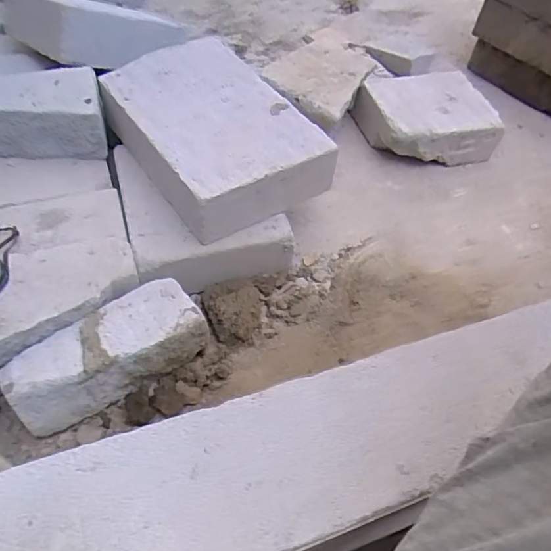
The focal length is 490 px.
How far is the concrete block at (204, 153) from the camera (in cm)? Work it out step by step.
Endpoints: (157, 50), (284, 211)
True size ≈ 27.7 cm
Size in pixels = sqrt((284 - 157)^2 + (211 - 50)^2) = 205 px
Depth = focal length * true size / size in pixels = 490 * 27.7 / 205 = 66.2 cm
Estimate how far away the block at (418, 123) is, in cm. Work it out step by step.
Endpoints: (357, 126), (499, 114)
True size ≈ 24.5 cm
Size in pixels = sqrt((499 - 357)^2 + (126 - 114)^2) = 143 px
Depth = focal length * true size / size in pixels = 490 * 24.5 / 143 = 84.0 cm
